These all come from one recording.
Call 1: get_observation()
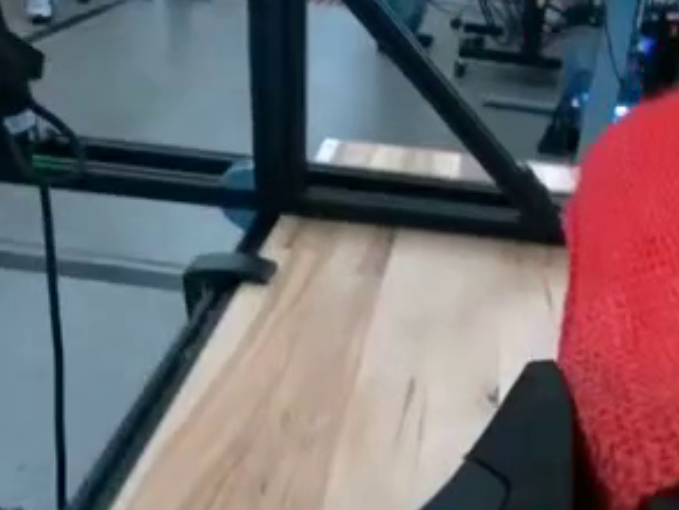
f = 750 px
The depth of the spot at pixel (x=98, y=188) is 0.69m.
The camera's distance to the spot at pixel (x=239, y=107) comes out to 2.79m.
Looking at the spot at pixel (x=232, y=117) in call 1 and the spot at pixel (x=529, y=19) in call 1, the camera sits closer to the spot at pixel (x=232, y=117) in call 1.
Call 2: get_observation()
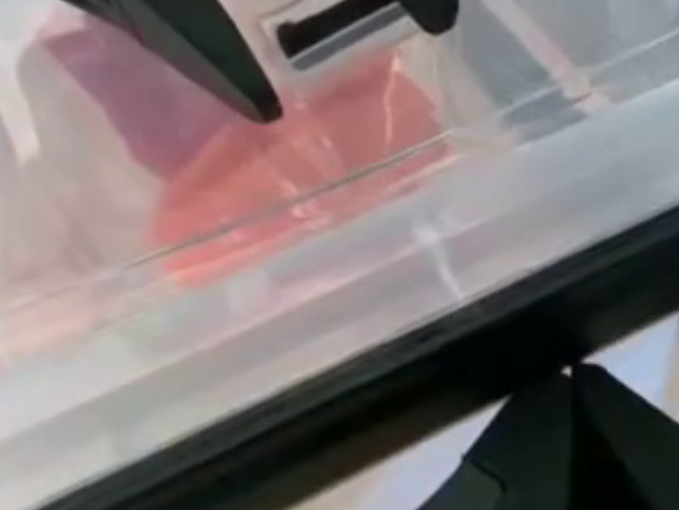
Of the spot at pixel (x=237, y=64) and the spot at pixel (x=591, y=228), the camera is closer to the spot at pixel (x=591, y=228).
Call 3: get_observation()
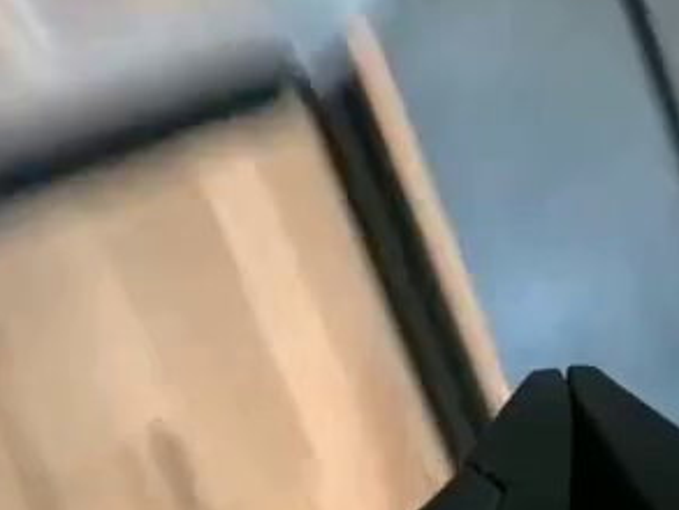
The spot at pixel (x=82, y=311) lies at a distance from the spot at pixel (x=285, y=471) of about 0.10m.
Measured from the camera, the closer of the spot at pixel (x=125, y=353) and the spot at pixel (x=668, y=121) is the spot at pixel (x=125, y=353).
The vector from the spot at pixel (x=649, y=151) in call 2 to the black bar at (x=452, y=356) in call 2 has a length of 0.04m.
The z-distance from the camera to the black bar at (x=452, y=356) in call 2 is 0.09m.
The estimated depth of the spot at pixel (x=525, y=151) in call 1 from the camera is 2.58m.
